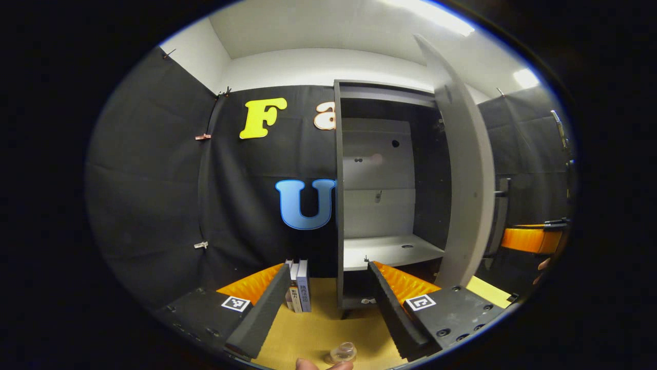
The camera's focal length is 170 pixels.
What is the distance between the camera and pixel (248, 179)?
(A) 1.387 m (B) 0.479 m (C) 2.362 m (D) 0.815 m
(D) 0.815 m

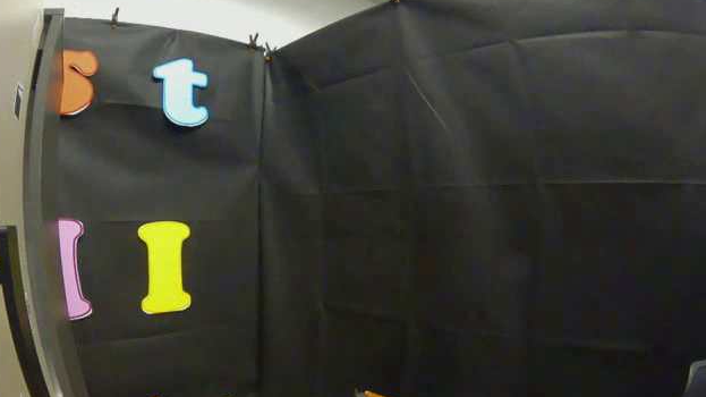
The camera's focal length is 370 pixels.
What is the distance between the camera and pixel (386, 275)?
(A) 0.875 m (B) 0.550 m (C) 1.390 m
(A) 0.875 m

